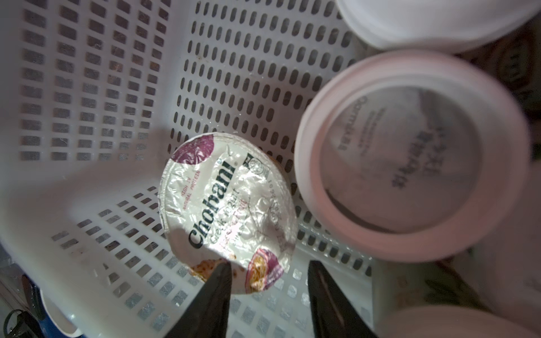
<question>Check whether the distance from the camera to pixel <334, 178> is below 2 inches. Answer in JSON.</question>
<answer>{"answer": false}</answer>
<question>Check whether the distance from the camera to the basket at <88, 205> is below 3 inches. Answer in JSON.</question>
<answer>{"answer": false}</answer>
<question>Check whether the distance from the camera to the crinkled Chobani lid at <228, 202> is below 2.5 inches. Answer in JSON.</question>
<answer>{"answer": false}</answer>
<question>Check whether the distance from the camera to pixel <166, 194> is below 3 inches. Answer in JSON.</question>
<answer>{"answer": false}</answer>
<question>Check whether the distance from the camera to pixel <441, 37> is below 3.7 inches. Answer in JSON.</question>
<answer>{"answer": true}</answer>
